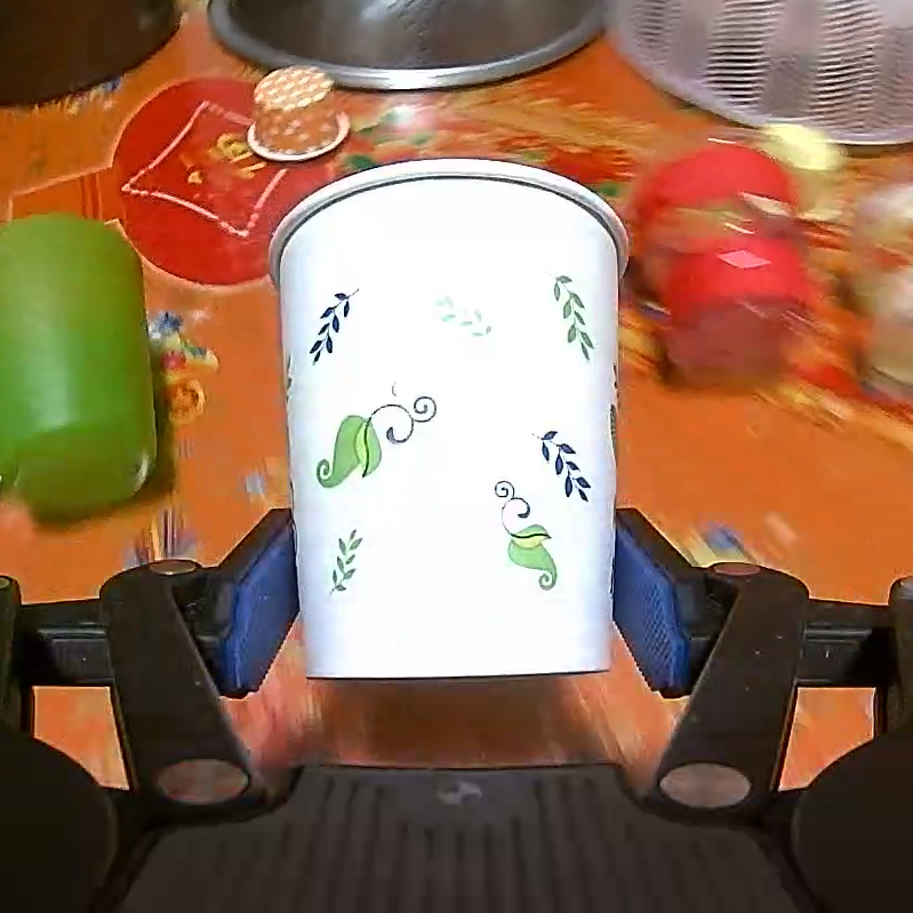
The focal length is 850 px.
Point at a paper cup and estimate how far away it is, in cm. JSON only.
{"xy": [448, 295], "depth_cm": 12.7}
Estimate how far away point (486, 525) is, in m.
0.119
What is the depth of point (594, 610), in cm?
12.5
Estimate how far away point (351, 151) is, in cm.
40.6
